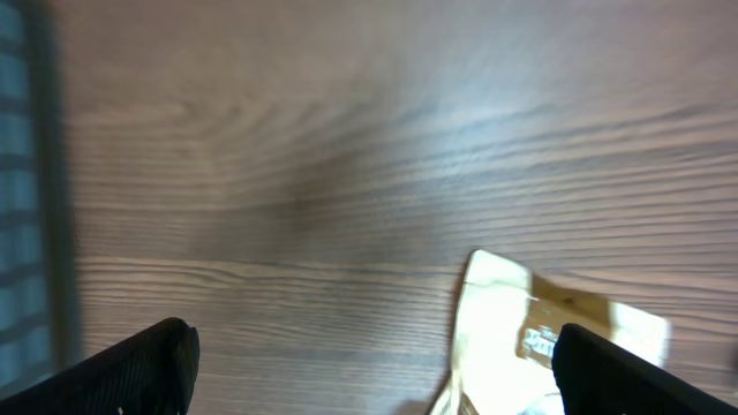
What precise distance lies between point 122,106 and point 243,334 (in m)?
0.201

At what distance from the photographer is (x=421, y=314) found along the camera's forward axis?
290 mm

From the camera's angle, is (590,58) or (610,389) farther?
(590,58)

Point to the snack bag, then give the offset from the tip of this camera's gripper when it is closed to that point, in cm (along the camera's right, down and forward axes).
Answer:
[542,334], offset (12.1, 5.5, 16.6)

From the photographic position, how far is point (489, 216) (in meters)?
0.277

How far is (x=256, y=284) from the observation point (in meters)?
0.295

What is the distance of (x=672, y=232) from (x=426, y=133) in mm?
194

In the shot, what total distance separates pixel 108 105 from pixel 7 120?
0.206 ft

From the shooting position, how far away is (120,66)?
280 mm

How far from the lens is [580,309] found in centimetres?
26.9

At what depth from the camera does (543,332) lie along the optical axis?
262 mm

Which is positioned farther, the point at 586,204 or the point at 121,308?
the point at 121,308

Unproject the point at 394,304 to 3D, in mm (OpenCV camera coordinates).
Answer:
(18, 75, 290)

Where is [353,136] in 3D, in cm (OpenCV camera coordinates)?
(-1.4, -5.3, 27.6)

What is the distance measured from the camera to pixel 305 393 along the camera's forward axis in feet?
1.003

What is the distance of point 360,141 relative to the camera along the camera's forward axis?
0.905 ft

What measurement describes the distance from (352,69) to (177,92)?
133 millimetres

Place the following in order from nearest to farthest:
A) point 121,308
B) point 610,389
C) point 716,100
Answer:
point 610,389 → point 716,100 → point 121,308
